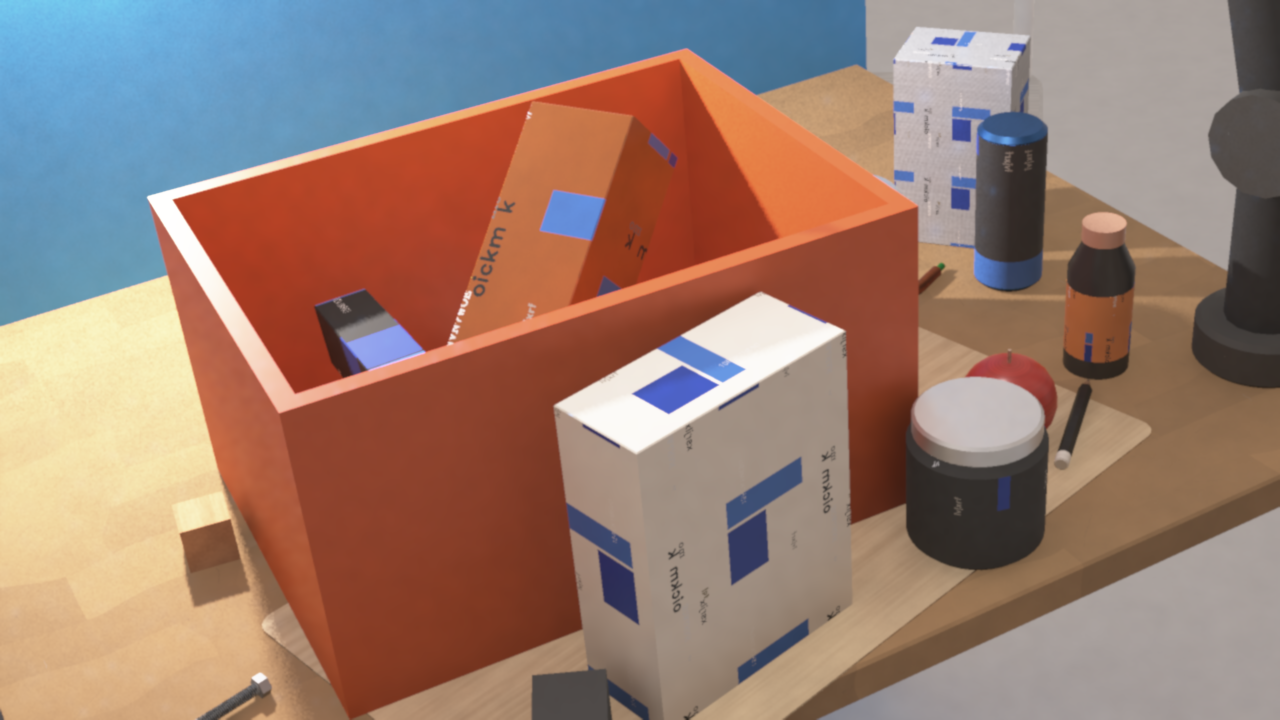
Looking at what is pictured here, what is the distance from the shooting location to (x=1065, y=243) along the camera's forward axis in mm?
1469

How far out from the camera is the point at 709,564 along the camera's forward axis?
99.6cm

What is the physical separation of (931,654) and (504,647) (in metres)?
0.26

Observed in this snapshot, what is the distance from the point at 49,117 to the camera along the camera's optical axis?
144.0 cm

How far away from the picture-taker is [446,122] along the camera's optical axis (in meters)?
1.24

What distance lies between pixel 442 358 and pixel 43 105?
24.47 inches

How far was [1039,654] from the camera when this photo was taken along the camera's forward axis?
2258 millimetres

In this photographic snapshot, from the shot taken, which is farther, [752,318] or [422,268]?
[422,268]

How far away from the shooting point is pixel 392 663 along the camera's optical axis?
105.6 centimetres

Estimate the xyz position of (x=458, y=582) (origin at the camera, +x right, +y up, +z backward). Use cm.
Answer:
(-10.6, -13.0, -105.0)

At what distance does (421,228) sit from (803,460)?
1.240 ft

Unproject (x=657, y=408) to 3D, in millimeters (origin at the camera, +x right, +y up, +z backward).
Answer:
(9, -26, -953)

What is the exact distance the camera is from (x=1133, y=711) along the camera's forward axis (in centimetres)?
216.0

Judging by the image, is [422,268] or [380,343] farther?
[422,268]

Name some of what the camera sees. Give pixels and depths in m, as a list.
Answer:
- cube (206,532): 1.184 m
- box (710,505): 0.977 m

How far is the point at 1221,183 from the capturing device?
10.697ft

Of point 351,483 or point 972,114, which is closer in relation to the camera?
point 351,483

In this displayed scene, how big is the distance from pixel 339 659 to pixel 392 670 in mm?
37
